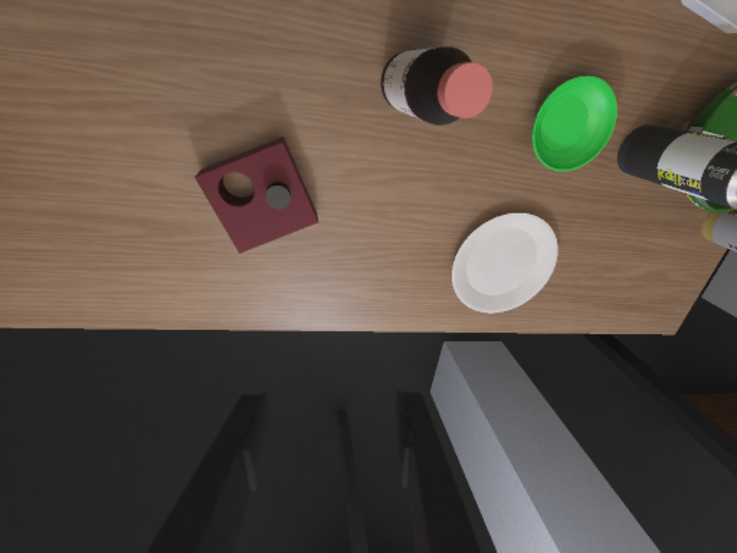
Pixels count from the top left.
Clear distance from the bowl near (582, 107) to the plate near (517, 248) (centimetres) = 5.3cm
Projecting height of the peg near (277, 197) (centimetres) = 1.3cm
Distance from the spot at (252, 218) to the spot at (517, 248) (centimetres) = 30.6cm
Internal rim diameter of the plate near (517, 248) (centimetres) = 12.8cm
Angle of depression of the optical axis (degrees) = 60 degrees
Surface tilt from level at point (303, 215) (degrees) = 0 degrees
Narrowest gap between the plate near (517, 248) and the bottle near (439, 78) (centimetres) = 14.4cm
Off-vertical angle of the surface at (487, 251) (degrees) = 90 degrees
